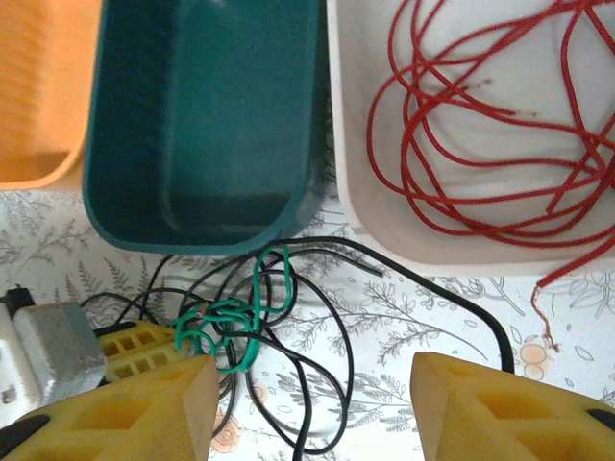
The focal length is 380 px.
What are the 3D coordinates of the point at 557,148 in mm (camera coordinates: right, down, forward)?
(141, -47, 212)

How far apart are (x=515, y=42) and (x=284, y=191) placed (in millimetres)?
172

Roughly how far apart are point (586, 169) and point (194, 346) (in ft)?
0.886

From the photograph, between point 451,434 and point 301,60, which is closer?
point 451,434

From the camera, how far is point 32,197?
0.366 metres

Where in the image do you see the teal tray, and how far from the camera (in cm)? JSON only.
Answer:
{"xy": [203, 115], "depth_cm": 30.0}

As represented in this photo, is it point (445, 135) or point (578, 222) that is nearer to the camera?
point (578, 222)

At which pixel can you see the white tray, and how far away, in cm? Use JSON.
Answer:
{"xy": [355, 144], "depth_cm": 20.5}

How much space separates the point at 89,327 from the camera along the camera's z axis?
17.1 centimetres

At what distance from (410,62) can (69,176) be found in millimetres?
253

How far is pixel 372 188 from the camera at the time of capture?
0.218 m

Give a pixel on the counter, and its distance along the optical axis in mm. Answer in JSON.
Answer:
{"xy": [577, 327], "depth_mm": 203}

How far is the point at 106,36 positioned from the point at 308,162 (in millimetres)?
183

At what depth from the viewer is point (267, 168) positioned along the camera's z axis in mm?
275

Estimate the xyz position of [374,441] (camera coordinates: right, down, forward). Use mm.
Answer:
(40, 132, 233)

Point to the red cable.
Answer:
(480, 163)

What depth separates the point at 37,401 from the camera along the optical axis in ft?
0.476

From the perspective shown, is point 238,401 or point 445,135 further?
point 238,401

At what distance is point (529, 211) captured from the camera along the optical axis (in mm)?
213

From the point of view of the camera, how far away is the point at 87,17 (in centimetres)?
35.9

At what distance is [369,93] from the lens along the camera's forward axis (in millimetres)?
238
